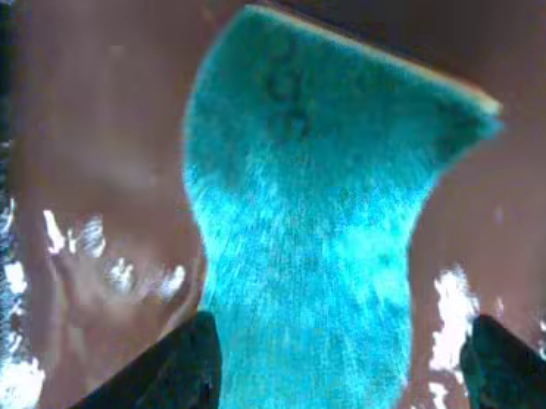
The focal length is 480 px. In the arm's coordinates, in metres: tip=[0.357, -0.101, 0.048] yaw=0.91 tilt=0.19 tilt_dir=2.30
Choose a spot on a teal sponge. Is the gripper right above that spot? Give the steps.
Teal sponge: pixel (309, 243)
Spot straight below the gripper: (334, 260)
Error right in the picture ≈ -0.006 m
Error up in the picture ≈ 0.005 m
Picture right, in the arm's axes = (cos(yaw), sin(yaw)) = (cos(0.91), sin(0.91)) = (0.614, 0.790)
Picture up, in the arm's axes = (-sin(yaw), cos(yaw)) = (-0.790, 0.614)
Move = error right × picture right + error up × picture up = -0.006 × (0.614, 0.790) + 0.005 × (-0.790, 0.614) = (-0.008, -0.002) m
Target = tip + move = (0.357, -0.101) + (-0.008, -0.002) = (0.349, -0.103) m
Distance to move = √((-0.008)² + (-0.002)²) = 0.008 m
Lined up (within 0.02 m)? 0.008 < 0.02, so yes
